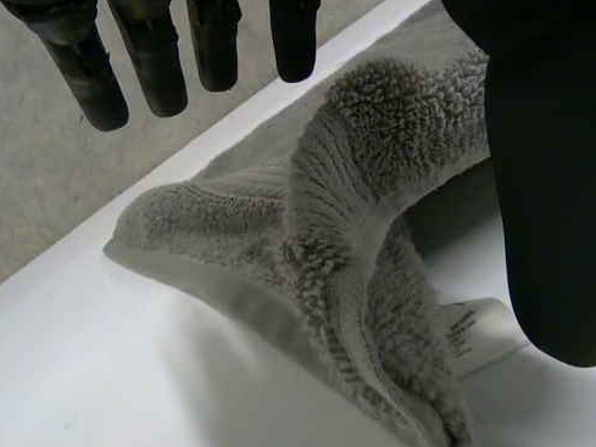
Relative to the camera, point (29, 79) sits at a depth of 0.572 m.
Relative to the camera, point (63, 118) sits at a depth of 0.595 m.
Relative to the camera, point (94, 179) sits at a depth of 0.621 m.
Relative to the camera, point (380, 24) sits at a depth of 0.684 m.
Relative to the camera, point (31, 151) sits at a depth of 0.584 m.
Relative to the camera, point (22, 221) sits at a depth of 0.591 m.
